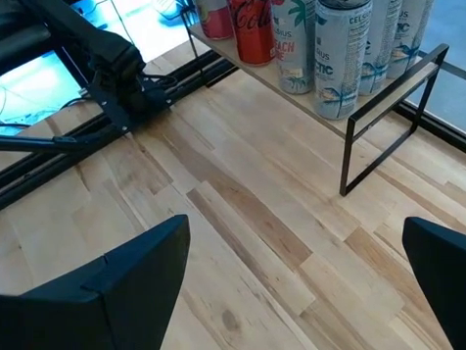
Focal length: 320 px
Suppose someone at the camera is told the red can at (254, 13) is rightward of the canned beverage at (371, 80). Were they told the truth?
no

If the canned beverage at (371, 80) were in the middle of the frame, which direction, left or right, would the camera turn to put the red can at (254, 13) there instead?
left

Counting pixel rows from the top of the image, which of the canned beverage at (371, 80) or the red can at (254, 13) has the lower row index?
the red can

